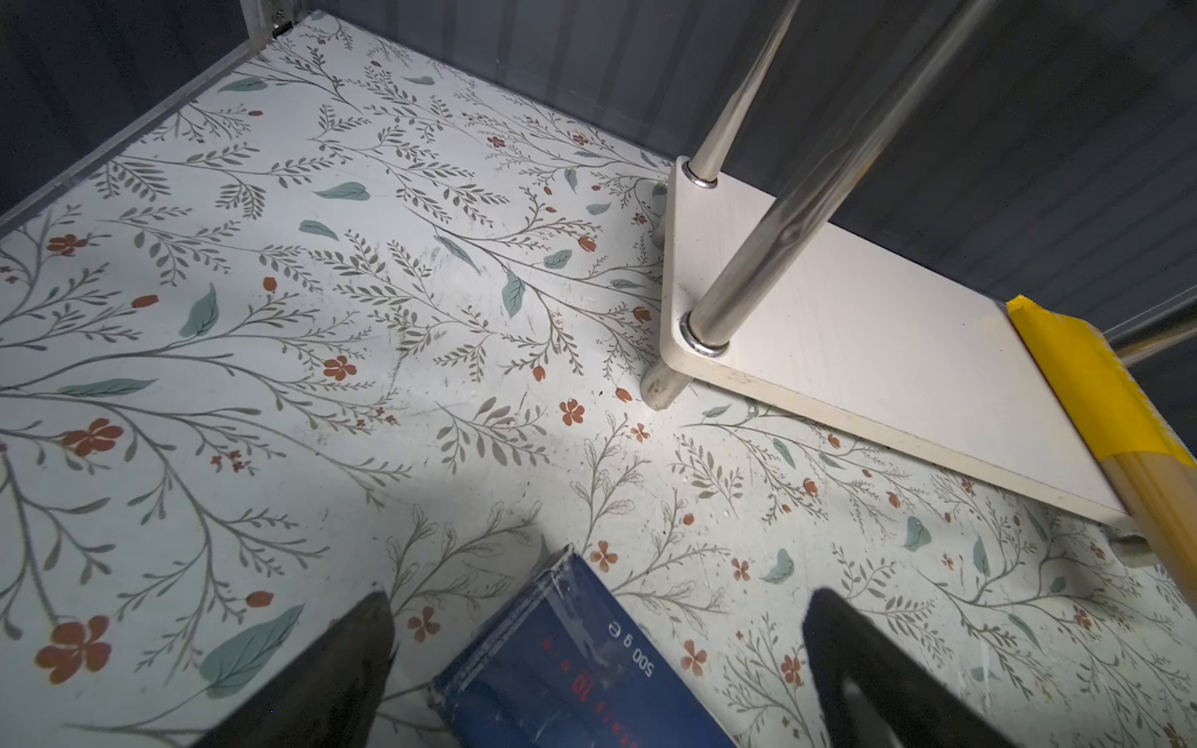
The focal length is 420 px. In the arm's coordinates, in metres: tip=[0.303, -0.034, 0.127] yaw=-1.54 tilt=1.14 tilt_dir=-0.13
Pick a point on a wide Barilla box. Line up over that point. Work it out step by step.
Wide Barilla box: at (563, 679)
Going straight down, the gripper lands at: (527, 656)
Offset right in the image ≈ 0.014 m
Offset up in the image ≈ -0.007 m
Image right, in the arm's axes = (cos(yaw), sin(yaw)) = (cos(-1.54), sin(-1.54)) = (0.031, -1.000)
Image up, in the arm's axes = (-sin(yaw), cos(yaw)) = (1.000, 0.031)
Move = offset right × image right + offset up × image up = 0.014 × (0.031, -1.000) + (-0.007) × (1.000, 0.031) = (-0.007, -0.014) m
Target = tip + move = (0.303, -0.034) + (-0.007, -0.014) = (0.296, -0.048) m
Distance to move = √((-0.007)² + (-0.014)²) = 0.016 m
Already lined up (within 0.02 m)? 0.016 < 0.02, so yes
